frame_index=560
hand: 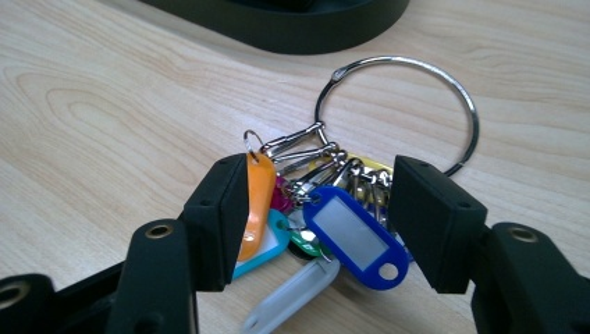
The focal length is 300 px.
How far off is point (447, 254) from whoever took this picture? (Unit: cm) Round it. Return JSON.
{"estimate_cm": 7}

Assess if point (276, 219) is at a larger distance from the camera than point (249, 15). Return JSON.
{"estimate": false}

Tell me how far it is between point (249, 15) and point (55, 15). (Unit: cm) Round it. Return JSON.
{"estimate_cm": 16}

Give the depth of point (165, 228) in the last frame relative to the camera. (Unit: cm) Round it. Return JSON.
{"estimate_cm": 7}

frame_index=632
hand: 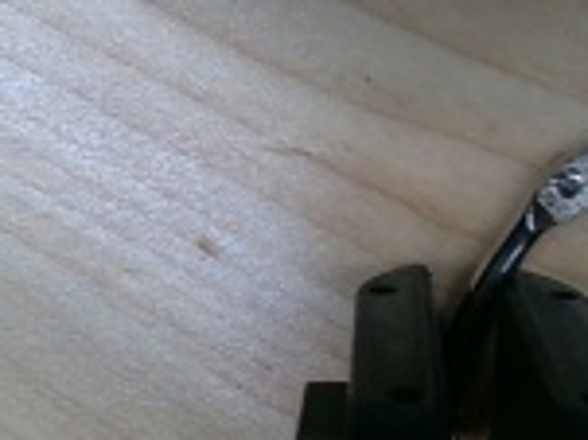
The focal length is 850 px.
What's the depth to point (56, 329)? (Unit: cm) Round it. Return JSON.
{"estimate_cm": 11}

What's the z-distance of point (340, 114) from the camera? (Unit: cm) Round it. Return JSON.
{"estimate_cm": 10}

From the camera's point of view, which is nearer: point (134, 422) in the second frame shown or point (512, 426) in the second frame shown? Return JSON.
{"estimate": "point (512, 426) in the second frame shown"}

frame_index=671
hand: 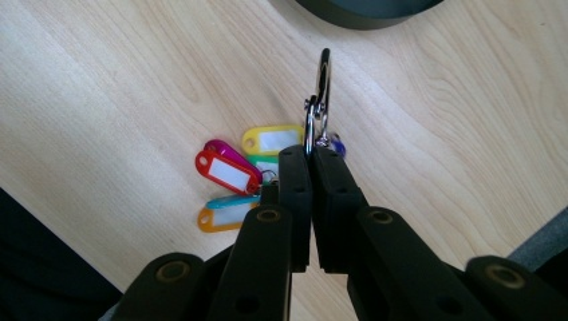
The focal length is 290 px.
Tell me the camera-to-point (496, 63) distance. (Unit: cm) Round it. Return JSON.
{"estimate_cm": 23}

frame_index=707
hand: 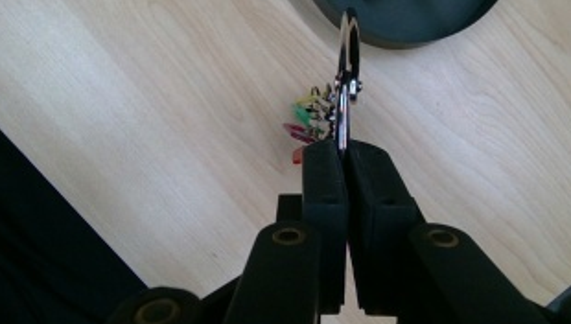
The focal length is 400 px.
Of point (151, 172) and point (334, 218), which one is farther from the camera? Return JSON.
{"estimate": "point (151, 172)"}

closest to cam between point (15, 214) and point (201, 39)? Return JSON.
{"estimate": "point (201, 39)"}

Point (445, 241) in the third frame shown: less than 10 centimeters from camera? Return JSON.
{"estimate": false}

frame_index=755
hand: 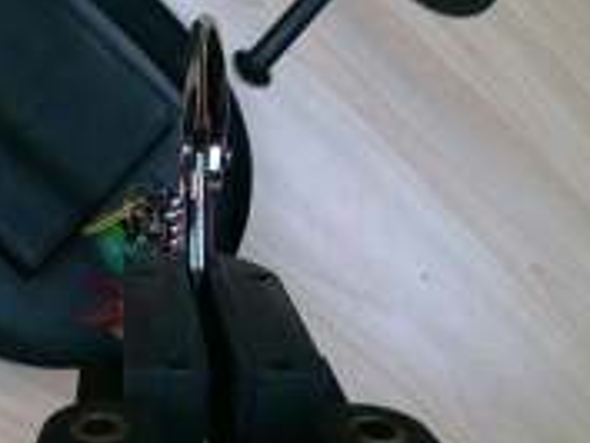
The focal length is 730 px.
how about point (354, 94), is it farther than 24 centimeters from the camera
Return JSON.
{"estimate": true}

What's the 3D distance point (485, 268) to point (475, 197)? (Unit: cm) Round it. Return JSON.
{"estimate_cm": 3}

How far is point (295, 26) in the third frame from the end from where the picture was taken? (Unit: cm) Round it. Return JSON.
{"estimate_cm": 20}

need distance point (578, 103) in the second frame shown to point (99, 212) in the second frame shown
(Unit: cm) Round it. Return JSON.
{"estimate_cm": 6}

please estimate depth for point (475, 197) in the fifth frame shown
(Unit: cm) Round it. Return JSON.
{"estimate_cm": 36}

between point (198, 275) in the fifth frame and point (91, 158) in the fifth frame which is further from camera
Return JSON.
{"estimate": "point (91, 158) in the fifth frame"}

